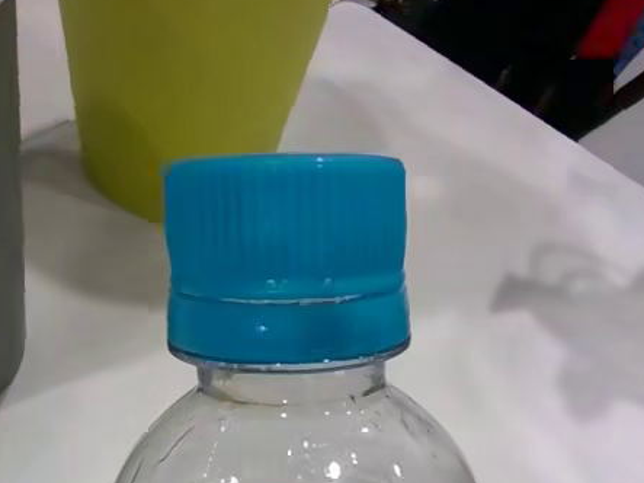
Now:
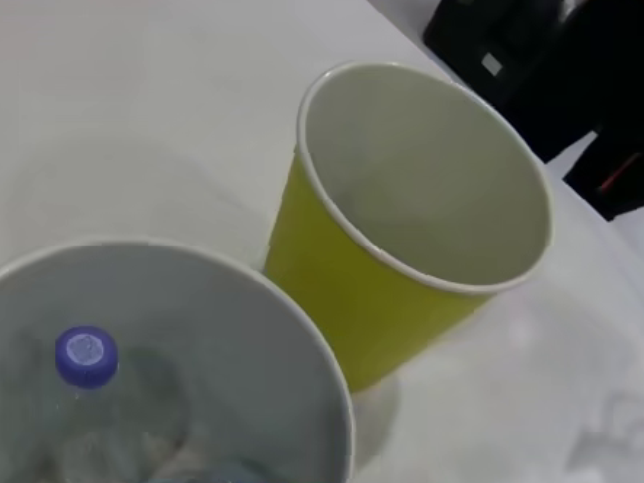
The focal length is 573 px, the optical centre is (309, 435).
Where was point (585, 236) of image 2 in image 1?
[490, 110]
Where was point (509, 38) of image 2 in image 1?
hidden
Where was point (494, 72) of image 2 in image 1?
hidden
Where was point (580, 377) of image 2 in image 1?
[498, 227]
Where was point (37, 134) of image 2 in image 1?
out of view
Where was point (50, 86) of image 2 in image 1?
out of view
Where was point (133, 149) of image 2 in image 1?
out of view
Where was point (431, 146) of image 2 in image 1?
out of view
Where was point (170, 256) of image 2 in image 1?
out of view
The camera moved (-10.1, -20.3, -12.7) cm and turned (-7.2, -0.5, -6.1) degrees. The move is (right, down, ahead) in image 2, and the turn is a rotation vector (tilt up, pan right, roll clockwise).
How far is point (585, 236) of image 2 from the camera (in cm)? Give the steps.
Match in image 1: (490, 110)
Lens distortion: small
Without the rotation = (490, 110) rotated by (7.2, 0.5, 6.1) degrees = (551, 30)
Shift in y = 30 - 236 = -206 px
Pixels from centre = 30 - 435 = -405 px
Depth = (focal length * move down - pixels from centre * move ahead) / shift = (573 * (-20.3) - (-405) * (-12.7)) / (-206) = (-11631.9 - 5143.5) / (-206) = -16775.4 / (-206) = 81.4 cm
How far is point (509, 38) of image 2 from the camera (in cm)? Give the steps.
Match in image 1: hidden, so can't triangulate
Depth by eye ~ 202.2 cm
